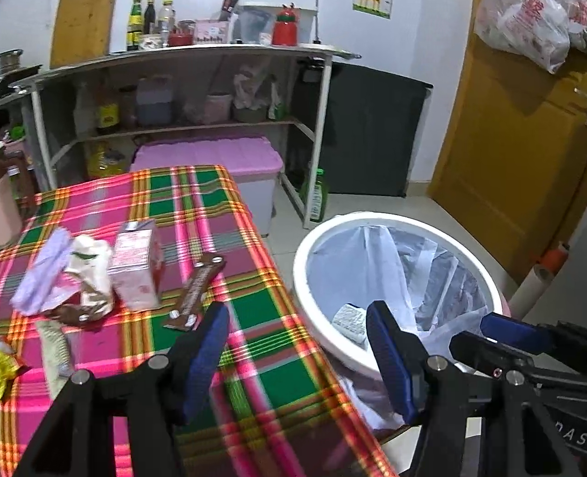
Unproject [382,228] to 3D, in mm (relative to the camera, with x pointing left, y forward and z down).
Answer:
(-122, 374, -14)

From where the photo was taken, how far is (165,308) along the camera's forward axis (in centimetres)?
22.8

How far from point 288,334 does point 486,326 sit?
6.09 inches

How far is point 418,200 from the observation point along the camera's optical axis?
60.63 inches

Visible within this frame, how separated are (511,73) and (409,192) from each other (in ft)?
3.032

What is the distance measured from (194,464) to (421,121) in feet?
5.221

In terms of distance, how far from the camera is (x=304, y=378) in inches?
7.59

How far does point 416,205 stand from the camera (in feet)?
4.903

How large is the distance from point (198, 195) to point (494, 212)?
1.360 meters

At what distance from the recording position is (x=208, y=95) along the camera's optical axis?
3.373 feet

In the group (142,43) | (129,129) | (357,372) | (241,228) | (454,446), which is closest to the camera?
(454,446)

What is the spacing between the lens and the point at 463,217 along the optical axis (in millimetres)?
1352

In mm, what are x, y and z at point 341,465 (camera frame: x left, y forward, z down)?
(-31, 140, 149)

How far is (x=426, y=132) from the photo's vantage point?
4.442 feet

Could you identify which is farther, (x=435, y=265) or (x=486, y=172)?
(x=486, y=172)

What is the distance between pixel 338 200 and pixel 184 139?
0.799 meters

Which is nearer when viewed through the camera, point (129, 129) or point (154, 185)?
point (154, 185)

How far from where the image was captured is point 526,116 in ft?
2.784

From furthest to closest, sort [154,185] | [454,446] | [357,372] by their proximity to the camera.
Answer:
[154,185] > [357,372] > [454,446]

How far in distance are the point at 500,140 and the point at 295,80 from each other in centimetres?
102.5

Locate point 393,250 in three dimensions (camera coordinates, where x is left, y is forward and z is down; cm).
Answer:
(-14.0, 38.1, 1.7)

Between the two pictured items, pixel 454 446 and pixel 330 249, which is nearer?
pixel 454 446

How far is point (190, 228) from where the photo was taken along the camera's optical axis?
1.048 feet
